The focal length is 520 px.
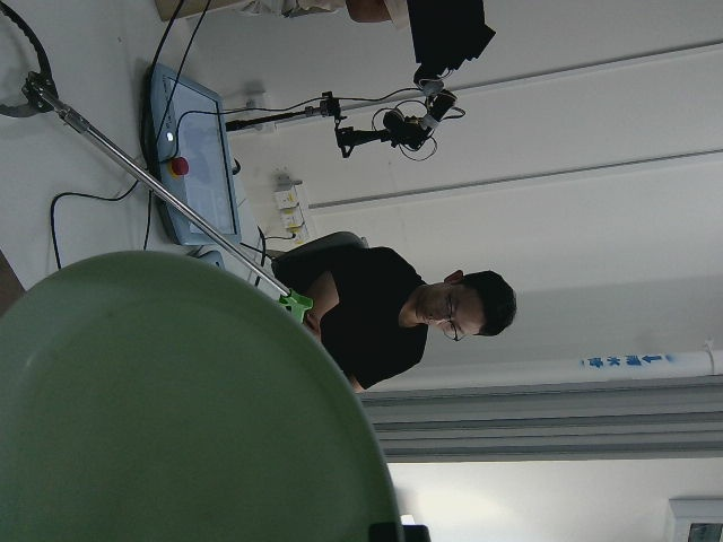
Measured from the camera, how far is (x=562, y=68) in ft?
6.772

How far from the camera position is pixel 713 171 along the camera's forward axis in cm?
216.1

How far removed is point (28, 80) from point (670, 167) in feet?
7.592

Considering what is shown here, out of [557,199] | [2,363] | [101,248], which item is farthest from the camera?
[557,199]

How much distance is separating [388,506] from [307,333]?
61 millimetres

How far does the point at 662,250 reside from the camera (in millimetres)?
2362

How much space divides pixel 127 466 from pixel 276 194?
2.334 m

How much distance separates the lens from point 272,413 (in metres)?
0.187

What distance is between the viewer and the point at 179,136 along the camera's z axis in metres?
0.886

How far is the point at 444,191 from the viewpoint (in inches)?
94.50

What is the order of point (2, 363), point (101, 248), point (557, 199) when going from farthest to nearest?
point (557, 199) → point (101, 248) → point (2, 363)

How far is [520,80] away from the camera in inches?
82.99

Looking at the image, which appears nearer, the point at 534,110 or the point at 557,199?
the point at 534,110

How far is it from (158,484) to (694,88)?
2418mm

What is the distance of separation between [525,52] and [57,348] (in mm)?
2203

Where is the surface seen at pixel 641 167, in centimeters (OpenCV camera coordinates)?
(117.7, -44.5, 220.5)

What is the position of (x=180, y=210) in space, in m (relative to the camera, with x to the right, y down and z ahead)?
(-0.285, -0.099, 0.825)

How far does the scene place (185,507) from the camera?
0.193m

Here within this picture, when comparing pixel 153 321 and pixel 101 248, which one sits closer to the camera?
pixel 153 321

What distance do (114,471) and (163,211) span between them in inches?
28.09

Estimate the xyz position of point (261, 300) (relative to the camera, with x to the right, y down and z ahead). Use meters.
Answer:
(-0.034, 0.009, 0.178)

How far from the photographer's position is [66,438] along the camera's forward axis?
0.196 m

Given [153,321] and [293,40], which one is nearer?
[153,321]
